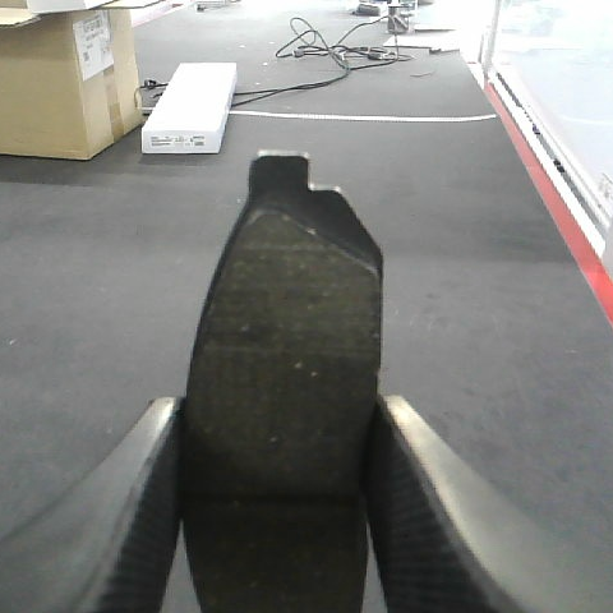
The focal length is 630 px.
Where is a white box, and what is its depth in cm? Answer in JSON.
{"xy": [188, 120], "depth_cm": 113.4}
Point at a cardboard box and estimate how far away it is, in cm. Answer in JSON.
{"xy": [14, 82], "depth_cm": 103.9}
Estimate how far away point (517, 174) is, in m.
1.015
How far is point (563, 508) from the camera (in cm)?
44.6
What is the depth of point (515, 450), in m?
0.495
